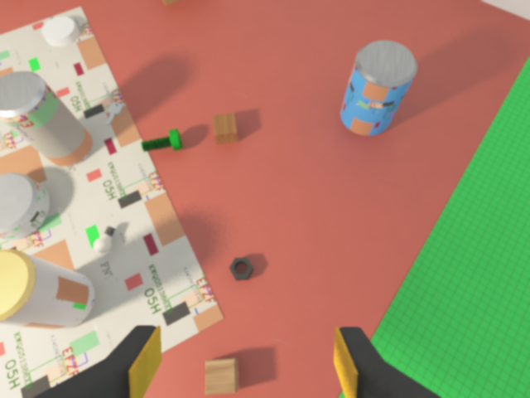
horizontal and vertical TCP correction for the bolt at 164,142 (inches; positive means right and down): (-5.3, -3.7)
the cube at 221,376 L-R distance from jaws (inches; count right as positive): -1.5
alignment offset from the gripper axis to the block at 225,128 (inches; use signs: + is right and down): (-1.9, -4.4)
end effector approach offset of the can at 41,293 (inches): 6.9
